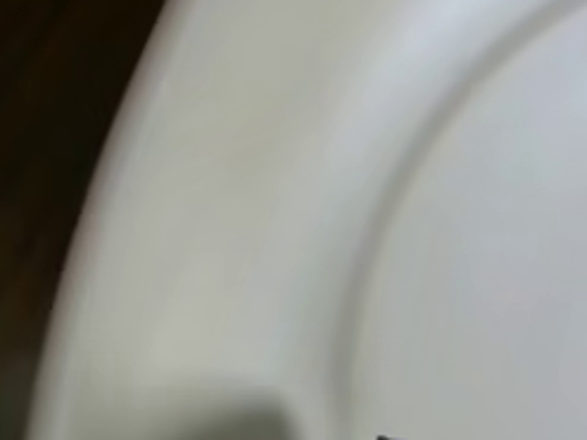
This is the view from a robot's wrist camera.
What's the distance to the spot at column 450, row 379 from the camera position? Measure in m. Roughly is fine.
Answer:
0.11
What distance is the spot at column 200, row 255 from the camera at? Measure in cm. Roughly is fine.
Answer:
10
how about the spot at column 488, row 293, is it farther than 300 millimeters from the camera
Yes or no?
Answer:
no
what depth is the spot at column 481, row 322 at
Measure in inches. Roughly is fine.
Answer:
4
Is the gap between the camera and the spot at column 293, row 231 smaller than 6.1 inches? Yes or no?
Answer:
yes
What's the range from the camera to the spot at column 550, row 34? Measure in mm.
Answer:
109
